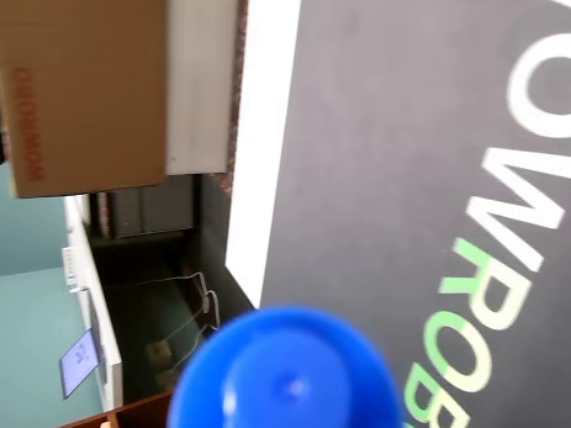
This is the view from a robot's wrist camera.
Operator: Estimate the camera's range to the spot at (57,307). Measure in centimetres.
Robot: 276.2
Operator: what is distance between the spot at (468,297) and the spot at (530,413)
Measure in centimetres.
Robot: 5.5
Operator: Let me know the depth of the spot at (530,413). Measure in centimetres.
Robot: 19.0
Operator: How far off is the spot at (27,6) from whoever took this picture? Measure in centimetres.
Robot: 54.6
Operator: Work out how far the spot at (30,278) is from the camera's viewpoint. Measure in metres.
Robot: 2.957
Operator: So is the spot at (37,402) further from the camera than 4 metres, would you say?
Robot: No
